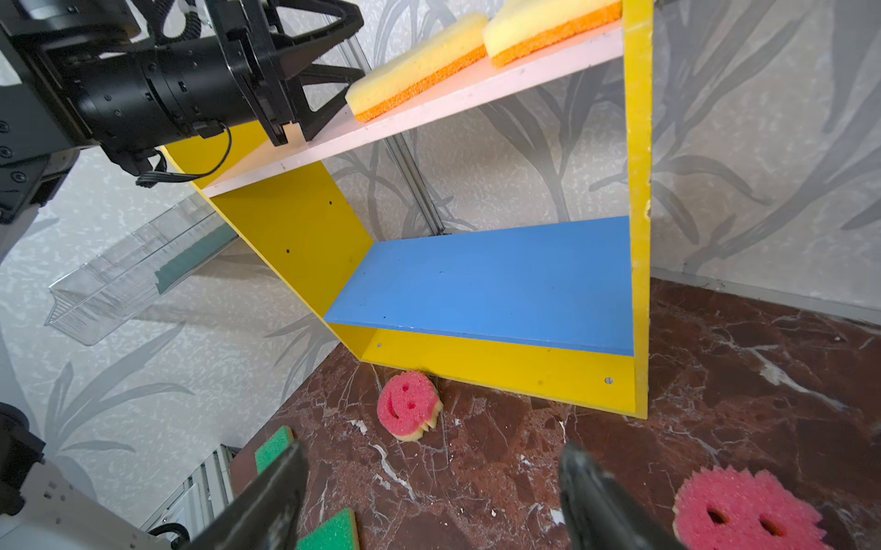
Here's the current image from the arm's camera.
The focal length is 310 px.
gripper right or left of the orange-faced rectangular sponge at pixel <530, 24>?
=> left
which vertical way in the frame should the gripper move to stay clear of the pink sponge at pixel <735, 510>?
=> up
Can you say whether moving the gripper left would take it away from the pink sponge at pixel <735, 510>? (yes/no)
=> yes
Would a robot that picked up the pink sponge at pixel <735, 510> and carried it to the orange-faced rectangular sponge at pixel <530, 24> need to move it farther from the camera or closer to the camera?
=> closer
In this photo, which way must the orange-faced rectangular sponge at pixel <530, 24> travel vertically to reach the pink sponge at pixel <735, 510>: up or down?
=> down
